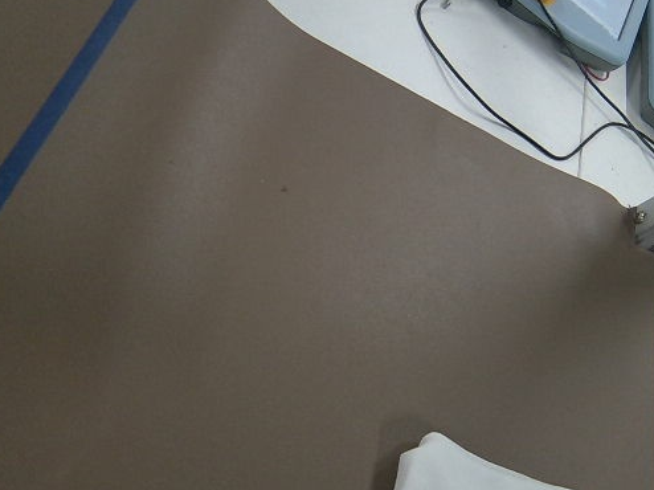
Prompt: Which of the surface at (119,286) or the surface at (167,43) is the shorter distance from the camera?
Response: The surface at (119,286)

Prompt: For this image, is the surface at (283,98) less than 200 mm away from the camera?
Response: No

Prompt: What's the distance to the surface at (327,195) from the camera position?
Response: 351 mm

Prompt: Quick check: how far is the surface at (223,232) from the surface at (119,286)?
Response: 58 mm

